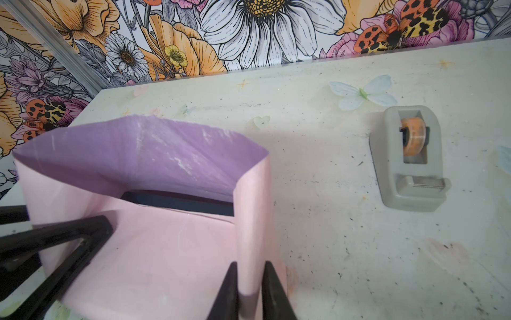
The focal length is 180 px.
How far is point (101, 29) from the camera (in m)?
0.490
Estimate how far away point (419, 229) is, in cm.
20.0
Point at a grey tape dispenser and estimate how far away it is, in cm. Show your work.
Location: (409, 171)
Endpoints: (399, 106), (419, 211)
Span in pixels = sqrt((419 - 399)^2 + (211 - 106)^2) = 107 px
Real span ≈ 12.2 cm
Depth = focal length * real span / span in pixels = 180 * 12.2 / 107 = 20.5 cm
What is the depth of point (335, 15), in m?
0.368
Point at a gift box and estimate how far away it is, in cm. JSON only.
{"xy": [177, 203], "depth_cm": 14.1}
